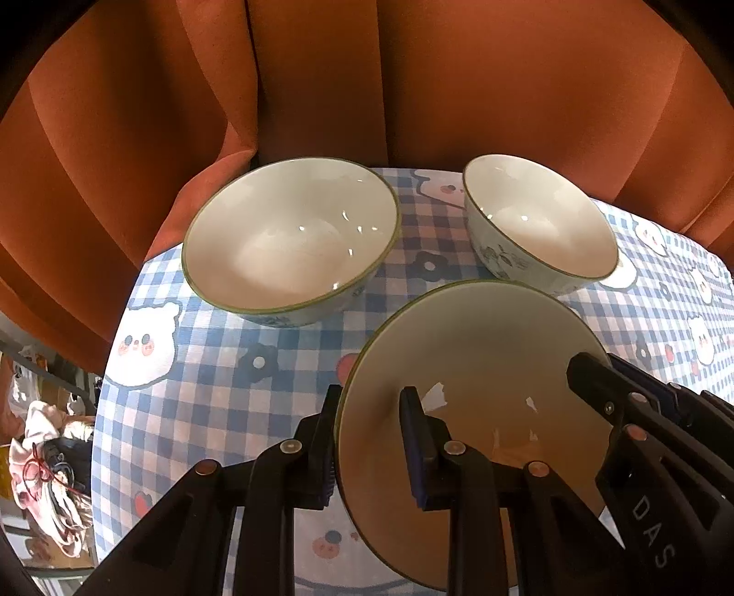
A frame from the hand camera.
Query: Taking depth into account, what's the distance between the point at [249, 504] and the point at [305, 479]? (in mm)
Result: 19
Query: closest to cam between the point at [305, 479] and the point at [232, 328]?
Result: point at [305, 479]
Query: How much distance separates the camera from the point at [424, 274]? (in mm)
Result: 207
Query: Is the point at [203, 394] set back farther from the camera than the point at [433, 230]? Write 1 for yes and 0 for no.
Result: 0
Query: How far does the camera sit from the point at [533, 149]? (in mm)
Result: 233
Query: For this image, determine the depth of the point at [249, 504]. (in mm)
Result: 51
Query: Find the real distance, not the image one, between the point at [232, 328] and the point at [424, 274]. (in mm)
Result: 147
